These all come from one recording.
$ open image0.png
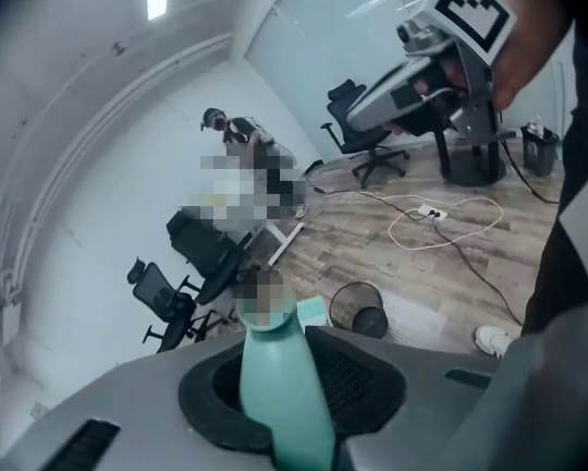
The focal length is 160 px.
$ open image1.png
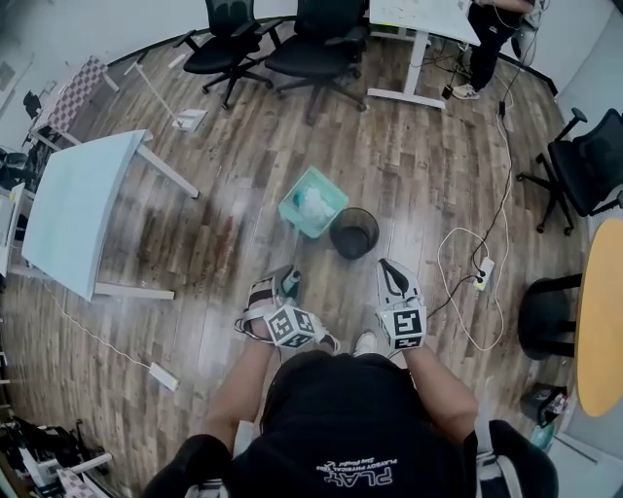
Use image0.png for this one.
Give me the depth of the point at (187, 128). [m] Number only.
1.95

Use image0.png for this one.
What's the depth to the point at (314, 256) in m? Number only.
1.41

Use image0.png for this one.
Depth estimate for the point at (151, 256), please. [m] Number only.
1.94

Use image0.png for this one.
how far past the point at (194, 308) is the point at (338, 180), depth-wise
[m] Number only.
0.76

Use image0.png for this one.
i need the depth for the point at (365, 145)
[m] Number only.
1.39

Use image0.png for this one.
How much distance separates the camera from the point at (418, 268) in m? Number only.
0.79

